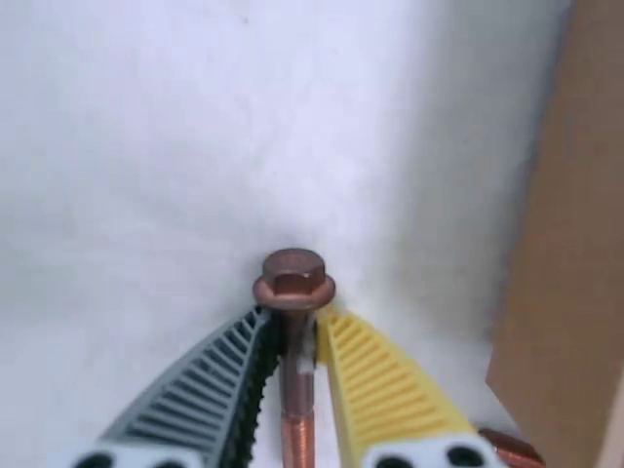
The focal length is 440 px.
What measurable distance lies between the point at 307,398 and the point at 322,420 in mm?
35

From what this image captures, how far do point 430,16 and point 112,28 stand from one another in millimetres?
85

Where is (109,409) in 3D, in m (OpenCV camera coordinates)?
(-0.070, 0.060, 0.153)

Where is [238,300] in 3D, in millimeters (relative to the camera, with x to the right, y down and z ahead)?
(-24, 21, 141)

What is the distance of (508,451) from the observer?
14.9 centimetres

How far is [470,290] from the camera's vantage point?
13.9 centimetres

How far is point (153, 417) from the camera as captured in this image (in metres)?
0.085

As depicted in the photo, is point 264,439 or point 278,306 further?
point 264,439

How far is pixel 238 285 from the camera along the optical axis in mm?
139

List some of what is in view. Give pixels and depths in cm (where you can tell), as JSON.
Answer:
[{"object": "copper bolt", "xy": [293, 283], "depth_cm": 11.4}, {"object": "box wall", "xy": [575, 245]}]

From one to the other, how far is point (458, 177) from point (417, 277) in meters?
0.033

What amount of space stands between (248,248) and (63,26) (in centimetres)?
7.8

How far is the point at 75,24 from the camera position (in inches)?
4.67

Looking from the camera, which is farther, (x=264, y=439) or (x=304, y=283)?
(x=264, y=439)

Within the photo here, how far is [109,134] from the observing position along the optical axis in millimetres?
125

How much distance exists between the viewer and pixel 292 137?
126mm

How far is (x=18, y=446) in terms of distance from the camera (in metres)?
0.158
